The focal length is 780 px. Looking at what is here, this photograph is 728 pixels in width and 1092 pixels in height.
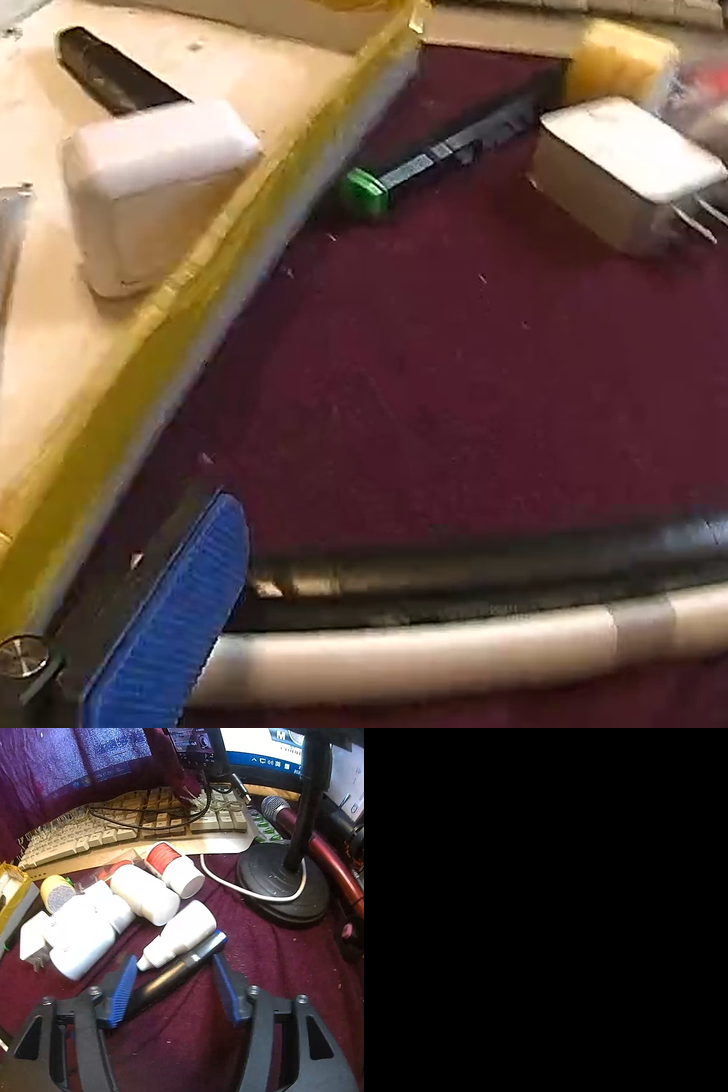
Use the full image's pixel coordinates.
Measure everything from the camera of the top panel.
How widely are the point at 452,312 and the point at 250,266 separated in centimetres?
5.5

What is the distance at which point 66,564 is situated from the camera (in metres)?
0.130

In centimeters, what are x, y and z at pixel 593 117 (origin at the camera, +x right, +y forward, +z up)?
(7.3, 23.6, 8.0)

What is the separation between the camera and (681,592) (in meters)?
0.134

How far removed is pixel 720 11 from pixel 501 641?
0.342 meters

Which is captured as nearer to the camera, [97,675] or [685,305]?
[97,675]

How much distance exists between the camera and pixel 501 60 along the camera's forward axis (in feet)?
1.028

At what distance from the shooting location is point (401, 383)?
184 mm

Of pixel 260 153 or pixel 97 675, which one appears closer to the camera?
pixel 97 675

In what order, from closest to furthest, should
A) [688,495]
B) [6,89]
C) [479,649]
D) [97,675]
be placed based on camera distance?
1. [97,675]
2. [479,649]
3. [688,495]
4. [6,89]

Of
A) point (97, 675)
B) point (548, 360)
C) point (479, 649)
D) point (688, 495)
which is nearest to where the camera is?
point (97, 675)

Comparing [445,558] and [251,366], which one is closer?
[445,558]

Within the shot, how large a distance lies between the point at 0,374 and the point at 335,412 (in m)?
0.082

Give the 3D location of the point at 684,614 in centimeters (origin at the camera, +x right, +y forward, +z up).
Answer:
(5.8, 13.1, -4.8)

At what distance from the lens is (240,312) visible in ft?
0.616

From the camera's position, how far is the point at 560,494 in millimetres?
165

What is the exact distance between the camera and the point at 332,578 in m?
0.136

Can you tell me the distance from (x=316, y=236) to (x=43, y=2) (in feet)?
0.675

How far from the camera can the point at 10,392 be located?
0.171 meters

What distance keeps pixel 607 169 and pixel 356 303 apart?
85 mm

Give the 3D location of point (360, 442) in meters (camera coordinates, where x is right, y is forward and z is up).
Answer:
(-0.001, 0.172, -0.017)

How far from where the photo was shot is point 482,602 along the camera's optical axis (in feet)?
0.440

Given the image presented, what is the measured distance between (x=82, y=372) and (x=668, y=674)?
14.4 centimetres
